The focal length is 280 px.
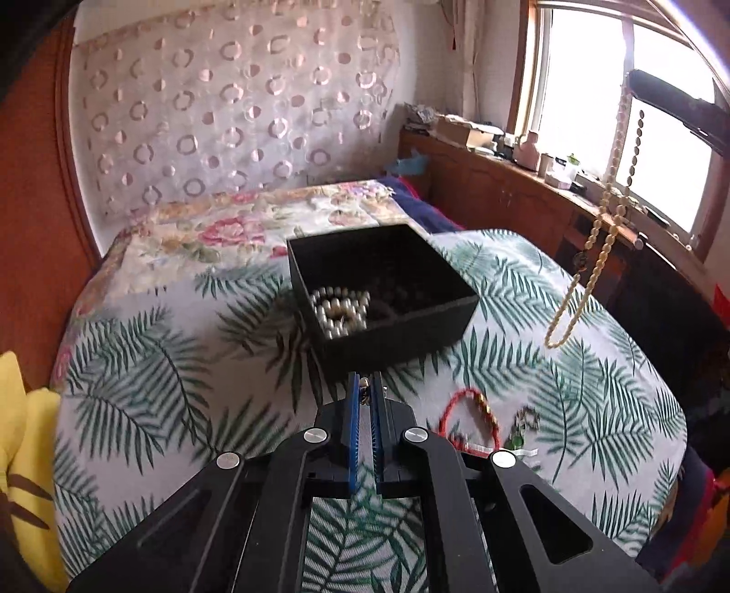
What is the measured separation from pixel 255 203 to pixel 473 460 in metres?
1.303

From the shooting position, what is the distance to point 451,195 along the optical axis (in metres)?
1.653

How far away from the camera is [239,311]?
9.95 inches

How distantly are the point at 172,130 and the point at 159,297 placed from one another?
178.6 cm

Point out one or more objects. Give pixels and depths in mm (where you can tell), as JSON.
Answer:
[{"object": "printed cloth bedspread", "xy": [146, 347], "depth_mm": 207}, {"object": "cream bead necklace", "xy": [593, 256]}, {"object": "matt black box", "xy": [388, 292], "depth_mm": 278}]

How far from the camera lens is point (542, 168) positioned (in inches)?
47.07

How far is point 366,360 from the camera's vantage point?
0.198 m

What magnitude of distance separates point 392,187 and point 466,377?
1.311 meters

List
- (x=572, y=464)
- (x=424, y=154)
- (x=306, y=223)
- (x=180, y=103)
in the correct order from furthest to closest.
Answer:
(x=424, y=154)
(x=180, y=103)
(x=306, y=223)
(x=572, y=464)

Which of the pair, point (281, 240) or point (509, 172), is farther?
point (509, 172)

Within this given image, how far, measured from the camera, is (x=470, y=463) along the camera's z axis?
0.232 ft

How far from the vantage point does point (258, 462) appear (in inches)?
2.75

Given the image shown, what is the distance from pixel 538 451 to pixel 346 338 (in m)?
0.171

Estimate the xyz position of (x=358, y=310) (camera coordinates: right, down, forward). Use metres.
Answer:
(-0.005, 0.000, 0.237)

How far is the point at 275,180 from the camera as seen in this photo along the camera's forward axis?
179.4cm

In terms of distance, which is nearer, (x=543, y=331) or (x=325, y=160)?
(x=543, y=331)

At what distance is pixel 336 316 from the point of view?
9.04 inches

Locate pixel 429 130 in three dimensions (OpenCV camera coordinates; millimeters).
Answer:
(468, -1308, 1696)
